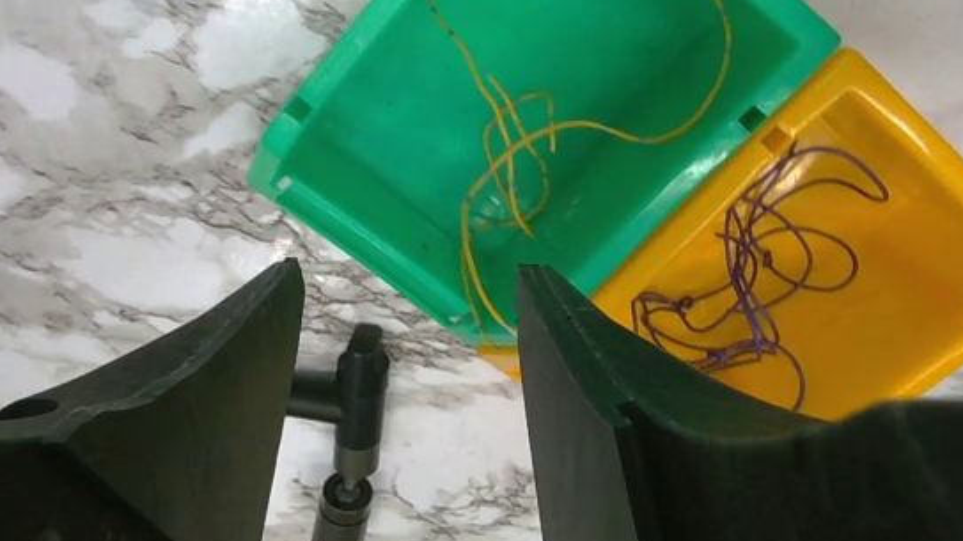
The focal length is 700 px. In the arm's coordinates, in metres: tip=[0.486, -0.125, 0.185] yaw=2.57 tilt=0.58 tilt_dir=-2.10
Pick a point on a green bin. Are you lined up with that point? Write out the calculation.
Green bin: at (563, 114)
Where the gripper would land: (440, 129)
Error right in the image ≈ 0.052 m
Error up in the image ≈ 0.007 m
Image right, in the arm's axes = (cos(yaw), sin(yaw)) = (cos(2.57), sin(2.57)) = (-0.841, 0.541)
Image up, in the arm's axes = (-sin(yaw), cos(yaw)) = (-0.541, -0.841)
Move = error right × image right + error up × image up = 0.052 × (-0.841, 0.541) + 0.007 × (-0.541, -0.841) = (-0.048, 0.022) m
New position = tip + move = (0.486, -0.125) + (-0.048, 0.022) = (0.438, -0.103) m
Distance to move = √((-0.048)² + 0.022²) = 0.053 m
Lined up (within 0.02 m)? 0.053 ≥ 0.02, so no
